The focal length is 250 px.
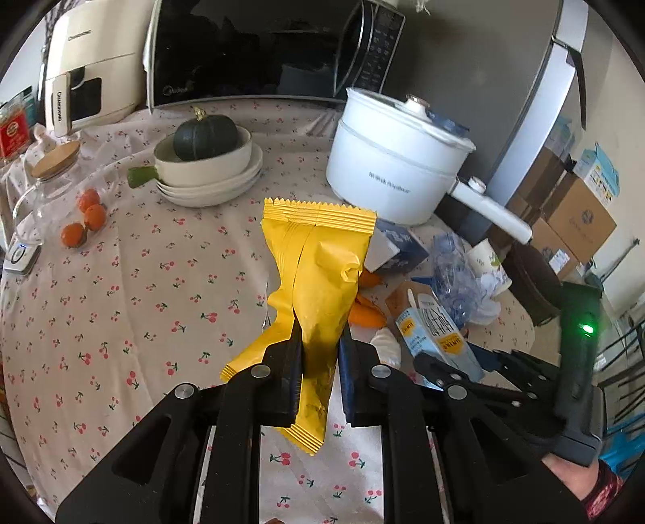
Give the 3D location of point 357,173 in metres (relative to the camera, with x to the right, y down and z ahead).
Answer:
(0.053, -0.133, 0.351)

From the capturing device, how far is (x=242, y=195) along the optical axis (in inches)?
13.80

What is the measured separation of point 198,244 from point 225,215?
6.4cm

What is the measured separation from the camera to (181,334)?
0.206 m

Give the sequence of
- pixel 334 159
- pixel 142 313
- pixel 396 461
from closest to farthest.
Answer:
1. pixel 396 461
2. pixel 142 313
3. pixel 334 159

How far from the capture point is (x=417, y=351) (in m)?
0.201

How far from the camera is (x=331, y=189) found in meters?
0.424

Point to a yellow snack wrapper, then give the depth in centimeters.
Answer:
[318,258], 9.9 centimeters

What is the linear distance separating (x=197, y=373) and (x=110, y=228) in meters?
0.245

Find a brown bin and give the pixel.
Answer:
(536, 282)

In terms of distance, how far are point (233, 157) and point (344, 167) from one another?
0.170 metres

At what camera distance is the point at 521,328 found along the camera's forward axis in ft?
1.015

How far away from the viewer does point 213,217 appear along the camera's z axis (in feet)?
1.039

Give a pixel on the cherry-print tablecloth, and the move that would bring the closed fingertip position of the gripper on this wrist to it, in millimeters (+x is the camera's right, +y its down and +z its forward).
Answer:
(161, 282), offset (-177, -14, 102)

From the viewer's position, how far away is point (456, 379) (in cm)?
14.3

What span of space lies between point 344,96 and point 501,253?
638mm

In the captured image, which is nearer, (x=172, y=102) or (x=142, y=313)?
(x=142, y=313)

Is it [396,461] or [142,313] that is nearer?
[396,461]

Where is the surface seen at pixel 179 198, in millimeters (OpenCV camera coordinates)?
(-194, -87, 290)

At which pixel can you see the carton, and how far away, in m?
(437, 334), 0.203 m

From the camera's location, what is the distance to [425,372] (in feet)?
0.563
